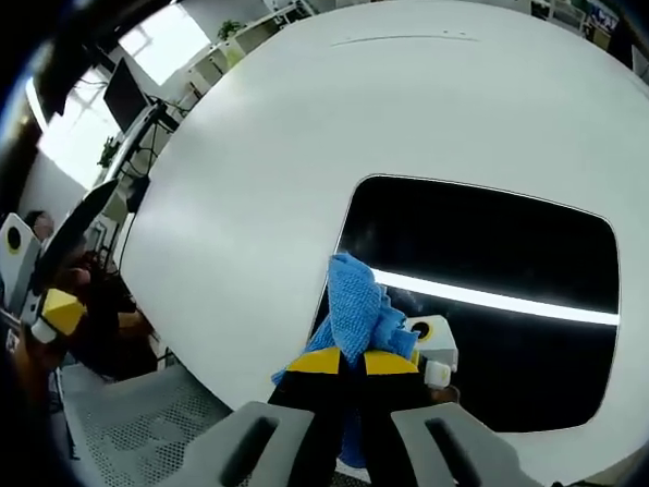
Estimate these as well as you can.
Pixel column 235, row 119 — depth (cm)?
33.3cm.
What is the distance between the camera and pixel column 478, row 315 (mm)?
106mm.
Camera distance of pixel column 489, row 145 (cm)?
14.4cm.
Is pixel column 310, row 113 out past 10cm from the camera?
Yes.
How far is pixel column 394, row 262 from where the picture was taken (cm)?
13.9cm.
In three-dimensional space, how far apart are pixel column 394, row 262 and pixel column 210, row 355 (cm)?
17.9cm.
